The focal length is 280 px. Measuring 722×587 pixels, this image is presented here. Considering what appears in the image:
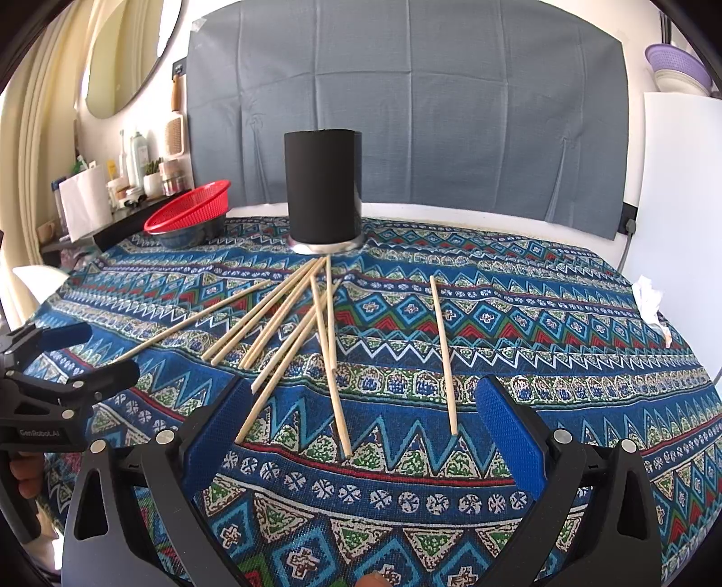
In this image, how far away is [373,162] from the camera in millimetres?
555

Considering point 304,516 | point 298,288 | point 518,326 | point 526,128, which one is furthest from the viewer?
point 526,128

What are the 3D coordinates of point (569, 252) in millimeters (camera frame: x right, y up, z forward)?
(392, 90, 406)

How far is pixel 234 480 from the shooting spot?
113 mm

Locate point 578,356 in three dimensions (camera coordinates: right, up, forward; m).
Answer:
(0.193, -0.049, 0.186)

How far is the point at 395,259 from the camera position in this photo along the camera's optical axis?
13.74 inches

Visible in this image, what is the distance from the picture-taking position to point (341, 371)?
0.616 ft

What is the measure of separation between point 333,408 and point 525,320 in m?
0.198

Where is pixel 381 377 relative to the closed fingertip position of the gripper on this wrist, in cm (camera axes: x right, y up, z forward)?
(1.3, -1.6, 5.4)

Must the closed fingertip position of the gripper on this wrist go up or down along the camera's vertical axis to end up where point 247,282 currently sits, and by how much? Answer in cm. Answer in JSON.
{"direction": "up", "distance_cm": 5.7}

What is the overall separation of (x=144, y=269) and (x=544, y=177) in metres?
0.821

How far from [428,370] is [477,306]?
10.6 centimetres

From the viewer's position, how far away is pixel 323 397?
167 mm

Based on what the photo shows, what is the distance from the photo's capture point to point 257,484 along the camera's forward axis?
0.372ft

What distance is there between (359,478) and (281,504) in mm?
42

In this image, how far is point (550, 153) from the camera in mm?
458

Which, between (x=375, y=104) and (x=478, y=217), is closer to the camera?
(x=375, y=104)

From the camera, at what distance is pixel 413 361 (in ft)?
0.639

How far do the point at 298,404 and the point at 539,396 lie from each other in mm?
164

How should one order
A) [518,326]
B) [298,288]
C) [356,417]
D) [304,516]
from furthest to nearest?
[298,288], [518,326], [356,417], [304,516]

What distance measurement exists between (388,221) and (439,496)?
1.505 feet

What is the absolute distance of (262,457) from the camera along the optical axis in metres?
0.128

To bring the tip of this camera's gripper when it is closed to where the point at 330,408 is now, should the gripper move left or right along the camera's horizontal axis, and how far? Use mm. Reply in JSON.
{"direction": "left", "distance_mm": 20}

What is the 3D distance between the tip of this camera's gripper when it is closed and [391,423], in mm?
45

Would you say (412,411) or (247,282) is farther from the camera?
(247,282)

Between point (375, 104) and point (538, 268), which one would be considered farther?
point (375, 104)

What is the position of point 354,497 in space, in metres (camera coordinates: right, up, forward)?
(-0.003, -0.097, 0.112)
